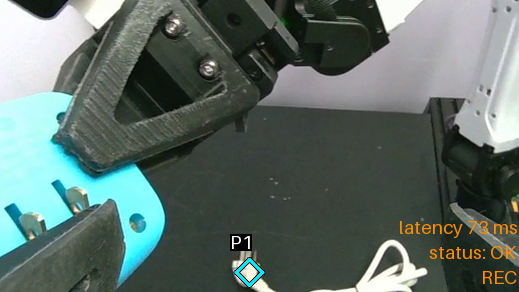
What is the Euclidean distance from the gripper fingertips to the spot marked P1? About 17.4 inches.
